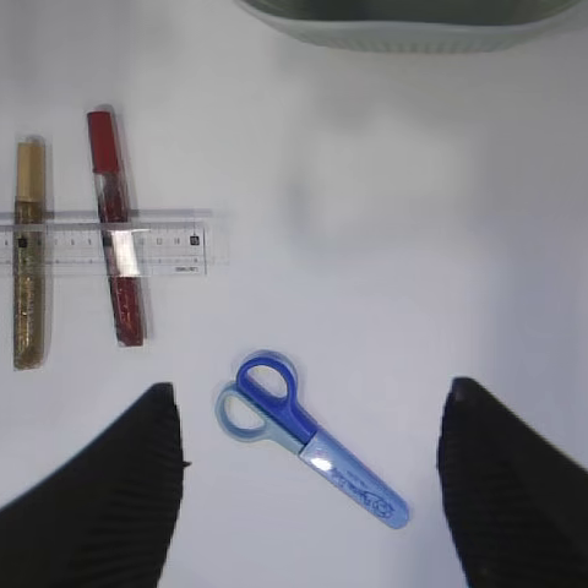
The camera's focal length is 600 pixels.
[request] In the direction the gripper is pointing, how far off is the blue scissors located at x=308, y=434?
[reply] That'd be 164 millimetres.
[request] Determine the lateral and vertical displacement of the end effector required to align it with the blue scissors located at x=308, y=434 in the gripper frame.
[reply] It's 3 millimetres to the right and 145 millimetres down in the gripper's frame.
